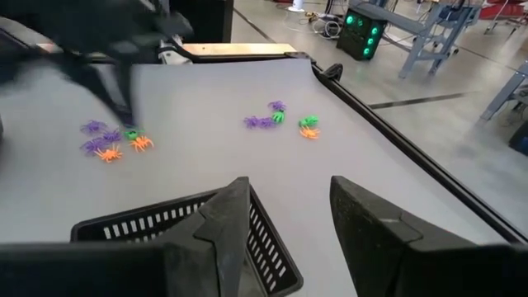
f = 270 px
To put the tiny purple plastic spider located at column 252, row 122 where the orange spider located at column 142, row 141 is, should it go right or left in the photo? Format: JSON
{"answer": "left"}
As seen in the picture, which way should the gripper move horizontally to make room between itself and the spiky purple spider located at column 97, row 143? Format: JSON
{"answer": "right"}
